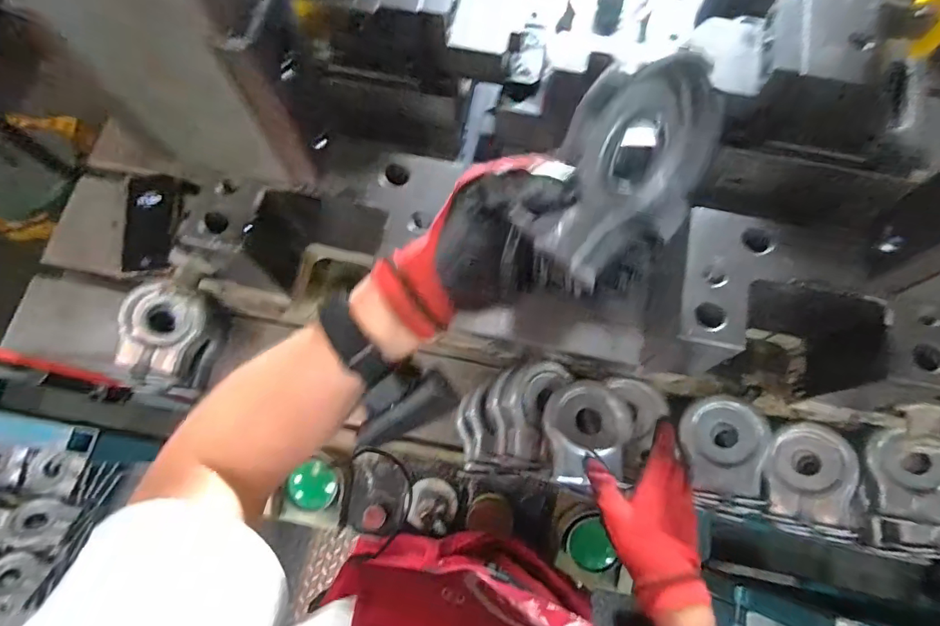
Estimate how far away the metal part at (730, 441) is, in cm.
55.6
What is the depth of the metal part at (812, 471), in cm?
56.1
